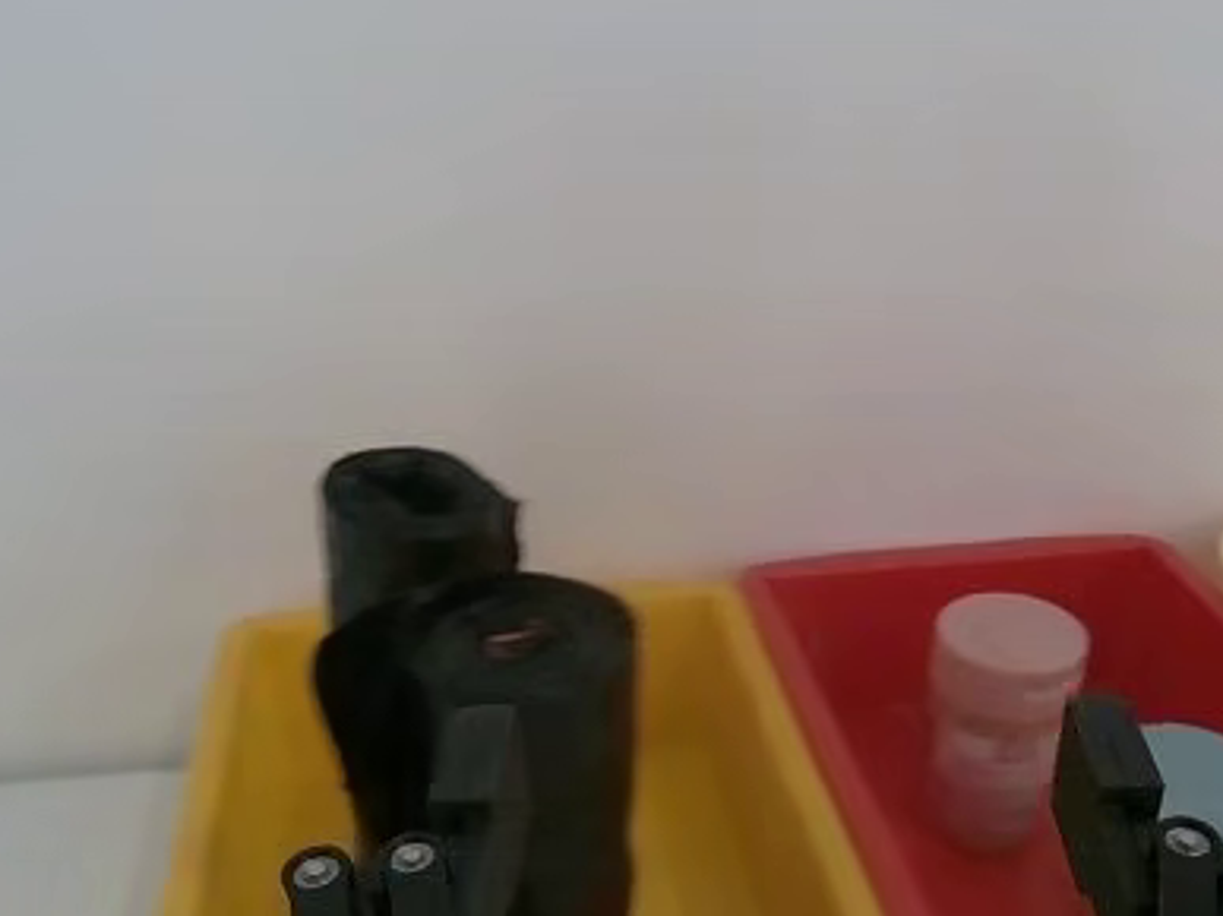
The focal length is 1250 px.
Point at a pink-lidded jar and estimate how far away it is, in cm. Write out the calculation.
Location: (1006, 671)
Edges: (986, 846), (1017, 595)
Apparent span = √((1017 - 986)² + (846 - 595)²) = 253 px
Physical span ≈ 9.5 cm
Distance from the camera = focal length · physical span / apparent span = 1250 · 9.5 / 253 = 46.9 cm
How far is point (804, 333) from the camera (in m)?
0.433
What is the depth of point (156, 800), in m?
0.468
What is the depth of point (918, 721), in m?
0.518
